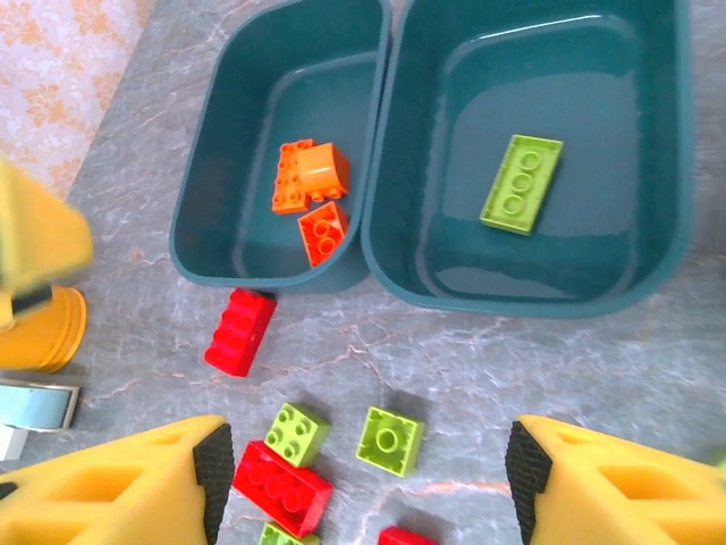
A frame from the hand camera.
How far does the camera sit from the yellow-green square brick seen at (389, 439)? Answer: Roughly 270 mm
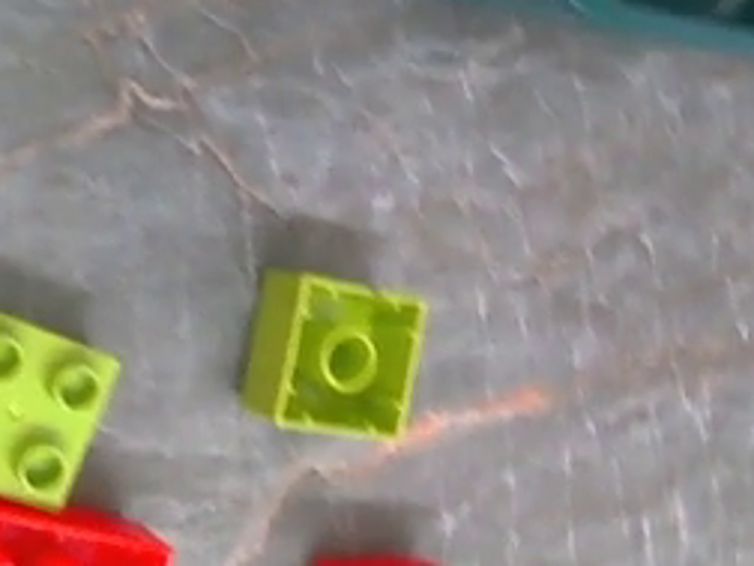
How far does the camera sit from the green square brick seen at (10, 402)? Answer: Roughly 219 mm
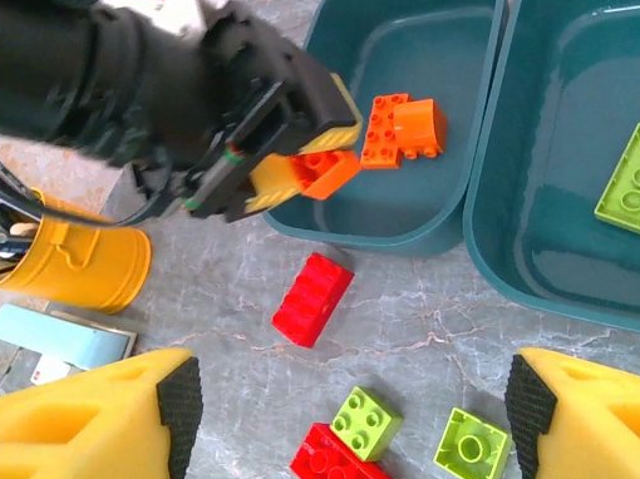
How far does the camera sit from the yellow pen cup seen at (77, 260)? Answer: Roughly 428 mm
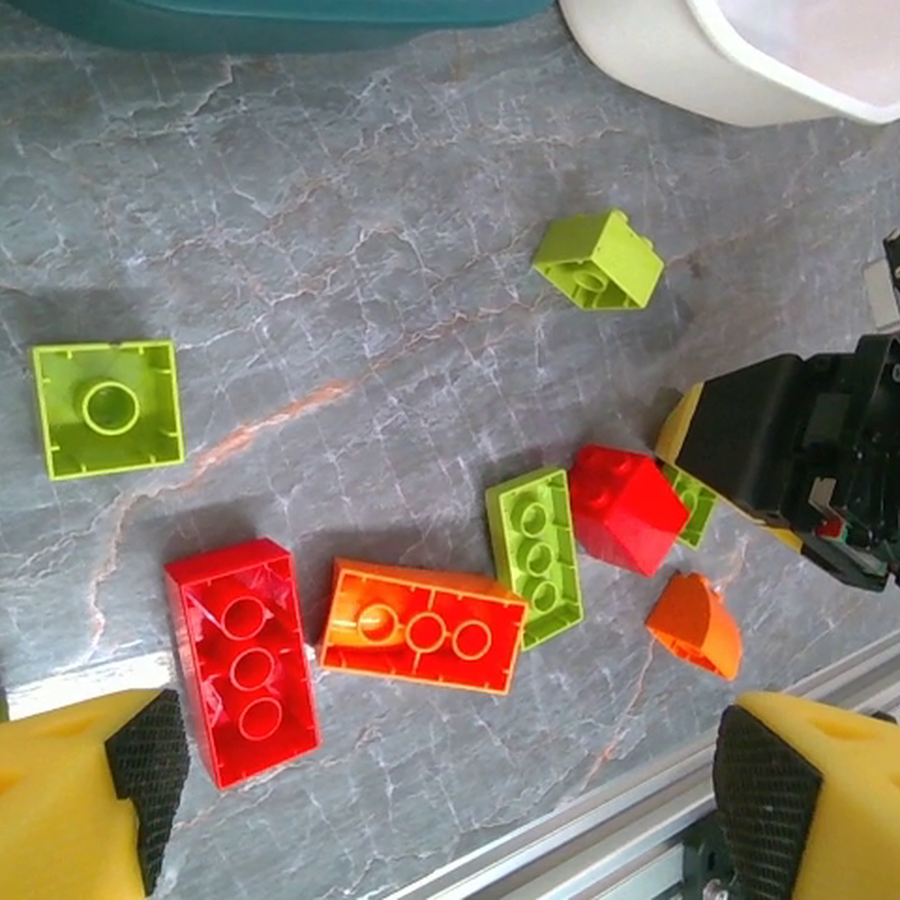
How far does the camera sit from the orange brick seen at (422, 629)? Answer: Roughly 238 mm
